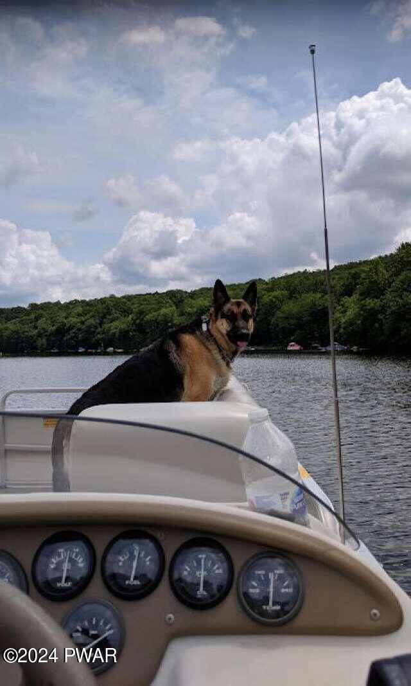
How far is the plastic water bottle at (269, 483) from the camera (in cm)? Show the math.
Opposite edges: (263, 411), (278, 515)
Physical size: about 10.5 cm
Apparent size = sqrt((278 - 263)^2 + (515 - 411)^2) = 105 px
Focal length: about 850 px
Distance = focal length * physical size / apparent size = 850 * 10.5 / 105 = 85.0 cm
